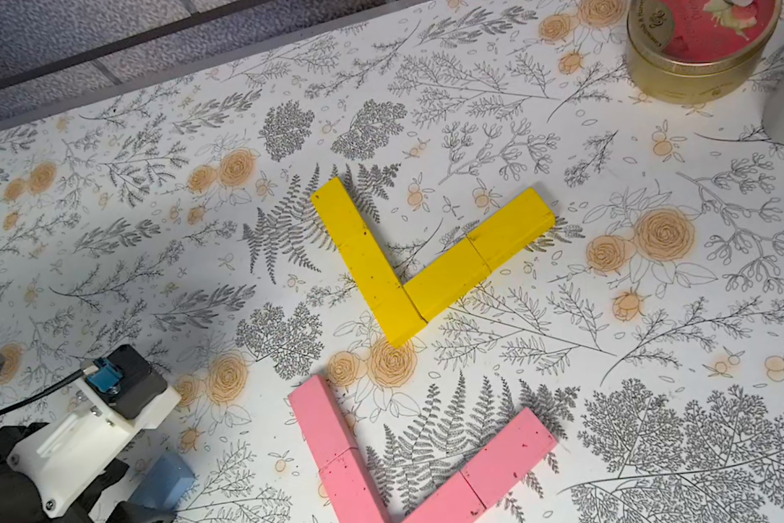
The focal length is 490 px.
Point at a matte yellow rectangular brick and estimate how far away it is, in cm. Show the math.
Pixel: (522, 221)
Edge pixels: (479, 253), (545, 203)
Apparent size = sqrt((545 - 479)^2 + (253 - 203)^2) = 83 px
Physical size ≈ 6.0 cm
Distance from the camera = focal length * physical size / apparent size = 490 * 6.0 / 83 = 35.4 cm
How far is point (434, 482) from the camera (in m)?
0.341
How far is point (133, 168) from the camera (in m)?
0.522
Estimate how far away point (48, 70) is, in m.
0.584
